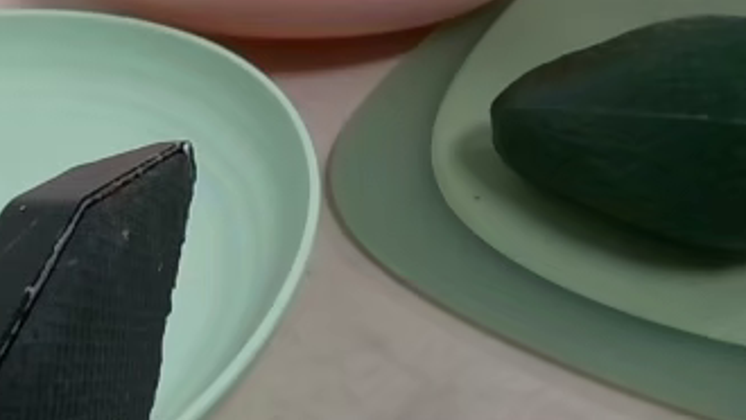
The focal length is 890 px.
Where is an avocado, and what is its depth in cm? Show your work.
Location: (672, 125)
Opposite edges: (684, 19), (684, 242)
Size in pixels = 242 − 19 = 223 px
True size ≈ 5.2 cm
Depth = focal length × true size ÷ size in pixels = 890 × 5.2 ÷ 223 = 20.8 cm
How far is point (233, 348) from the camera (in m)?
0.180
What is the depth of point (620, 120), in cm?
19.7
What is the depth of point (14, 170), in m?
0.236
